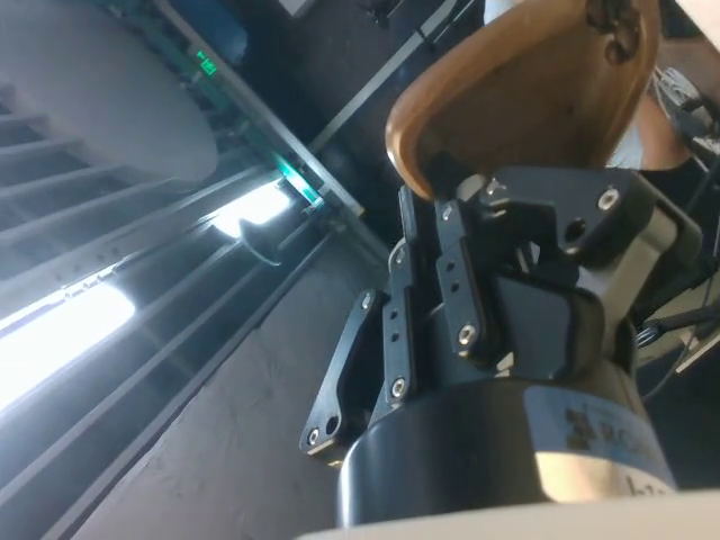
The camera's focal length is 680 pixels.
[request] What's the depth of point (289,146) in this frame in feet? Answer in a sentence.
[reply] The estimated depth of point (289,146) from the camera is 15.5 feet.
[request] Check which of point (278,509) and point (80,442) is farther from the camera. Answer in a sentence.
[reply] Of the two, point (278,509) and point (80,442), the farther is point (278,509).
[request] How far from the camera would you say point (168,194) is in feet? Answer in a sentence.
[reply] Point (168,194) sits 12.2 feet from the camera.
[request] Determine whether point (374,168) or point (188,118) is closer to the camera. Answer in a sentence.
[reply] For point (374,168) versus point (188,118), closer to the camera is point (188,118).
[request] I need to know: is point (296,522) over 5.6 feet from the camera? (Y/N)
[reply] Y
